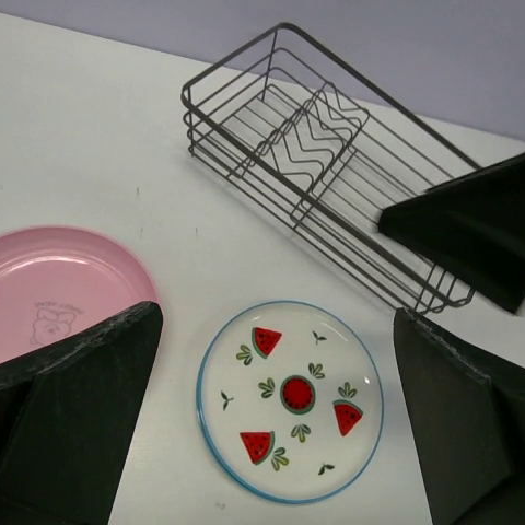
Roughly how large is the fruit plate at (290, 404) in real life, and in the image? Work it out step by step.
Physical size ≈ 21.3 cm
Edge pixels: (244, 311), (335, 493)
Size in pixels = √((335 − 244)² + (493 − 311)²) = 203 px
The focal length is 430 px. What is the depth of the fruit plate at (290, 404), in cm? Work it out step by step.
Distance from the camera = focal length × physical size ÷ size in pixels = 430 × 21.3 ÷ 203 = 45.1 cm
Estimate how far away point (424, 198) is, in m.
0.205
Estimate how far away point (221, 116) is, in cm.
62.8
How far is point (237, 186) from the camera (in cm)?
57.8
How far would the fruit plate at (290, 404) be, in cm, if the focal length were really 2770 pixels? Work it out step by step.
Distance from the camera = focal length × physical size ÷ size in pixels = 2770 × 21.3 ÷ 203 = 290.6 cm
